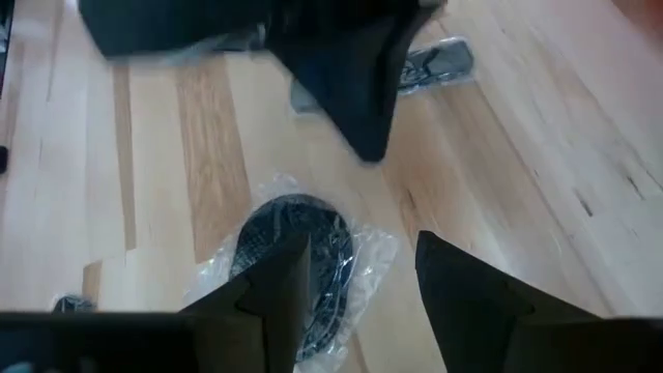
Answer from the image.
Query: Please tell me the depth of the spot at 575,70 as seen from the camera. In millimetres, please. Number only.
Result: 204
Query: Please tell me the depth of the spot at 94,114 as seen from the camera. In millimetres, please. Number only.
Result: 288
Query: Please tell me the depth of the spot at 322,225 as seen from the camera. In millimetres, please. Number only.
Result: 196
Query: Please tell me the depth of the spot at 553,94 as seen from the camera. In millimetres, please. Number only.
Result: 202
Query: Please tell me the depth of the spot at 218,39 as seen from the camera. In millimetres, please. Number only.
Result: 82
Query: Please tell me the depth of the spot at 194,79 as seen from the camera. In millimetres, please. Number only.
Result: 276
